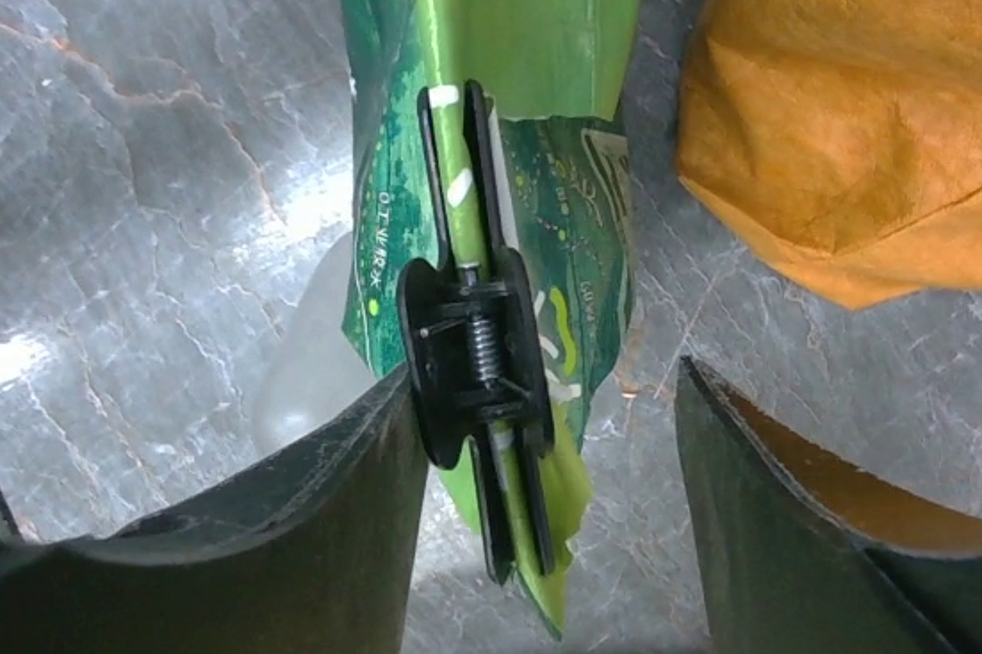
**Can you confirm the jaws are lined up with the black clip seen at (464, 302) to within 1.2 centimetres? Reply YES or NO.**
NO

